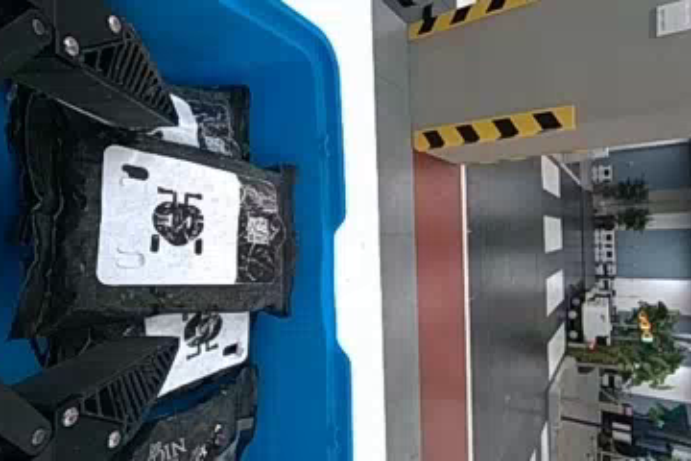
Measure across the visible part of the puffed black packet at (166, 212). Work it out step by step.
Real span ~ 13.2 cm
Edge pixels: (26, 214), (291, 211)
Span in pixels = sqrt((291 - 26)**2 + (214 - 211)**2) = 265 px
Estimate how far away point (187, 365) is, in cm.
21.6
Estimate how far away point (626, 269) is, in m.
11.327
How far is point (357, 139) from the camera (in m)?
0.447
